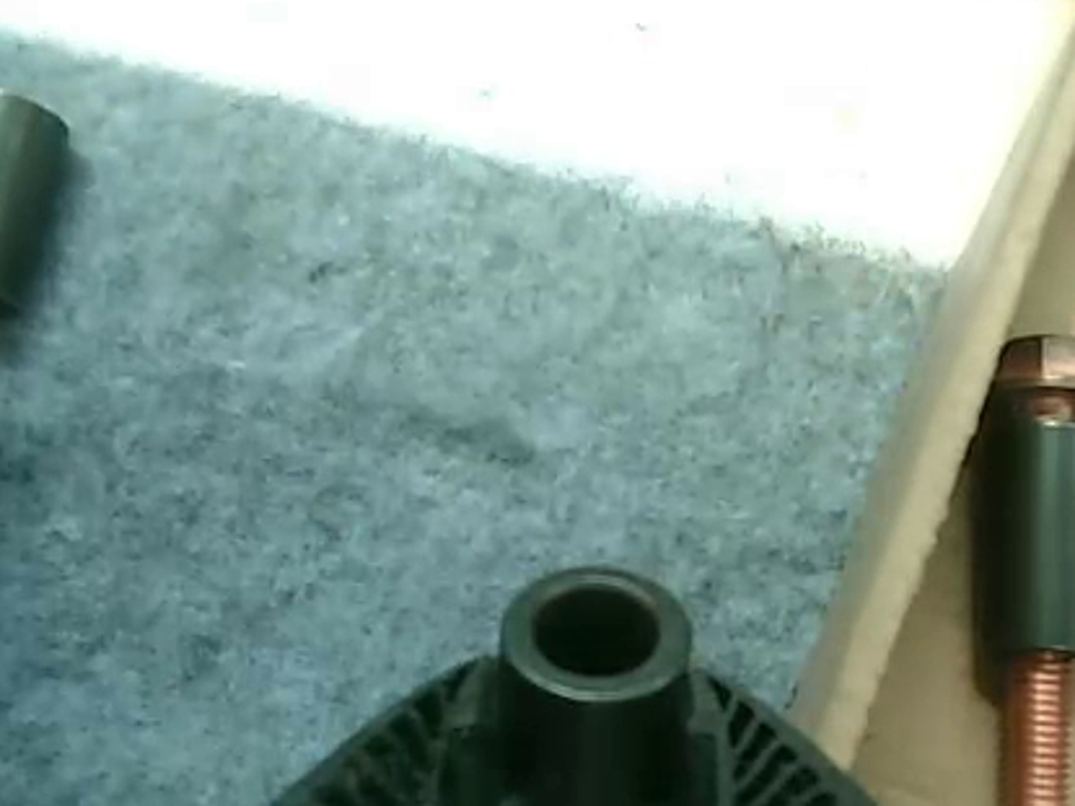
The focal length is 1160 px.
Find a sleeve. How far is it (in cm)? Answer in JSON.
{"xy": [594, 726], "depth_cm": 11.3}
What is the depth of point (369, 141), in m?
0.205
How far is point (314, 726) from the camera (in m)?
0.185
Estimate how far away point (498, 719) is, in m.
0.120
